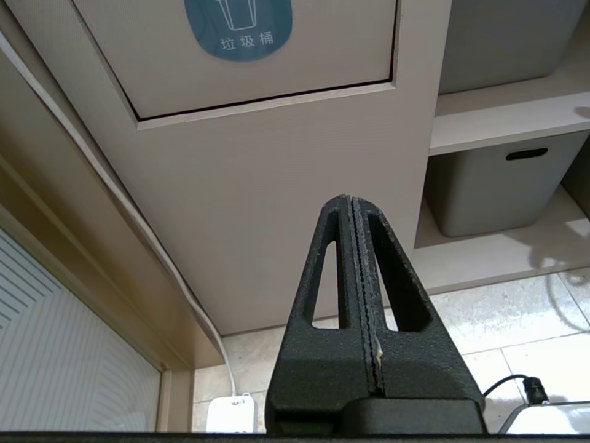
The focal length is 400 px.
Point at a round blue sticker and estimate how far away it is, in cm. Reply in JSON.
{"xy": [239, 26], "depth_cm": 40.8}
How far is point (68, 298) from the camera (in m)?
0.533
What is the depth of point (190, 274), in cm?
70.9
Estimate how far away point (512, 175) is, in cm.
77.8
